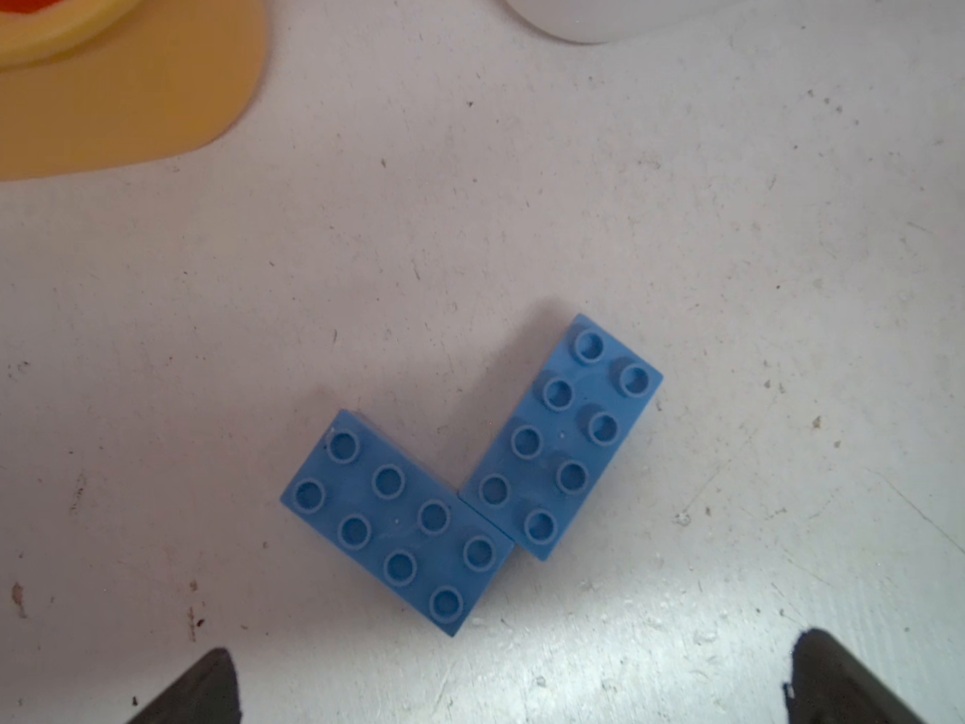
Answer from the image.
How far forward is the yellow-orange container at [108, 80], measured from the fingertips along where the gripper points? approx. 8.1 cm
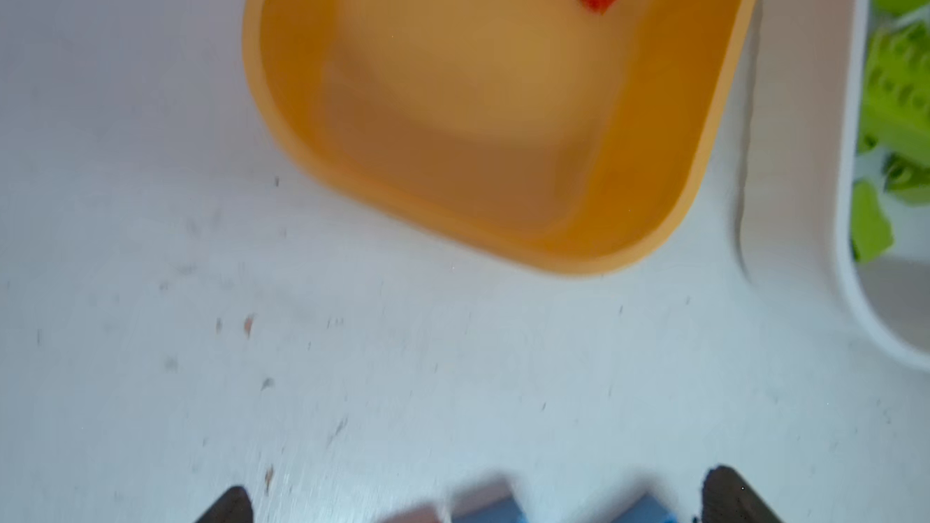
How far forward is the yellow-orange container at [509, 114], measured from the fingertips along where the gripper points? approx. 16.4 cm
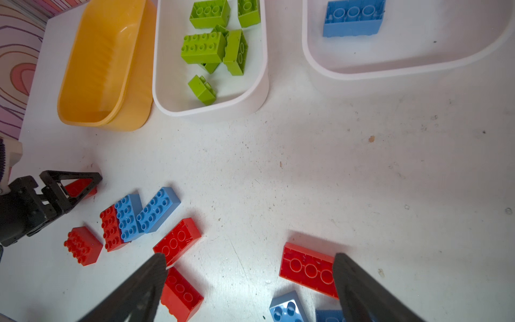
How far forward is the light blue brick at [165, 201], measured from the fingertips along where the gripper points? approx. 15.4 cm
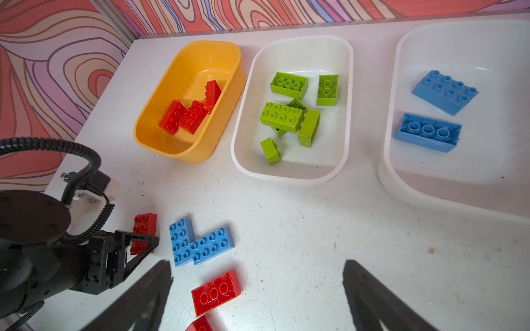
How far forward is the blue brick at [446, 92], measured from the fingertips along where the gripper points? approx. 21.1 cm
